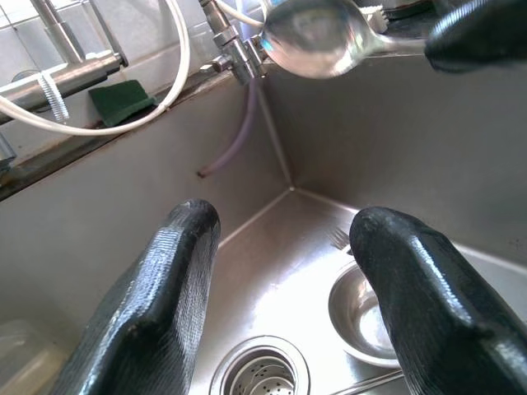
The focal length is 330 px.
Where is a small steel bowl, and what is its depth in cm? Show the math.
Pixel: (363, 309)
Edges: (341, 274), (371, 364)
Size in the image = √((371 − 341)² + (364 − 274)²) = 95 px
Physical size ≈ 9.5 cm
Depth = focal length × physical size / size in the image = 330 × 9.5 / 95 = 33.0 cm
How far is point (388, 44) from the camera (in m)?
0.170
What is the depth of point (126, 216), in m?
0.409
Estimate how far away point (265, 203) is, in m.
0.556
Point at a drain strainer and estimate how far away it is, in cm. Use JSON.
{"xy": [261, 374], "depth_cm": 35.8}
